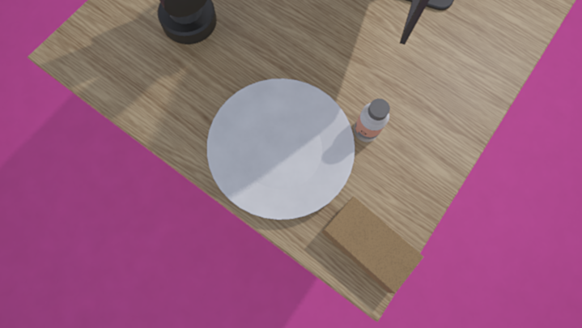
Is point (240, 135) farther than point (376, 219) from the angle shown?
Yes

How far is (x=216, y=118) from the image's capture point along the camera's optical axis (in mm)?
659

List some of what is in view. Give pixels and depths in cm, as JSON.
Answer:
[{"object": "box", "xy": [372, 245], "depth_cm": 59.6}, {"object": "plate", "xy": [280, 149], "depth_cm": 66.7}, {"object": "bottle", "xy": [371, 120], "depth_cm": 60.7}]

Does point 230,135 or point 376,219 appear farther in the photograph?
point 230,135

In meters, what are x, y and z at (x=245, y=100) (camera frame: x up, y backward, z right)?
(0.106, -0.675, -0.075)

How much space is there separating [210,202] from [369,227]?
31.55 inches

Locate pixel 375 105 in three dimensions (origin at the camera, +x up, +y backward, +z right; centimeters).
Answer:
(8.6, -59.6, 12.4)

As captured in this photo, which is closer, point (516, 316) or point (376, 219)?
point (376, 219)

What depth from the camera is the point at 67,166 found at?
4.350ft

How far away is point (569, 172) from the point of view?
138.1 centimetres

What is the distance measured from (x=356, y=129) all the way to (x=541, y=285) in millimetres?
1005

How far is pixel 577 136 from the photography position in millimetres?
1417

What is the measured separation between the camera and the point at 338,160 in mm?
655

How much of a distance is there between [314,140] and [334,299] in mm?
733

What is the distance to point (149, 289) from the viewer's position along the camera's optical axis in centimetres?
123.4

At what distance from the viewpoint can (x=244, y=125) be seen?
2.211ft

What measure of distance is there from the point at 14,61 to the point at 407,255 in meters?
1.490

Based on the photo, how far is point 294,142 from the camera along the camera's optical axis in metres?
0.671
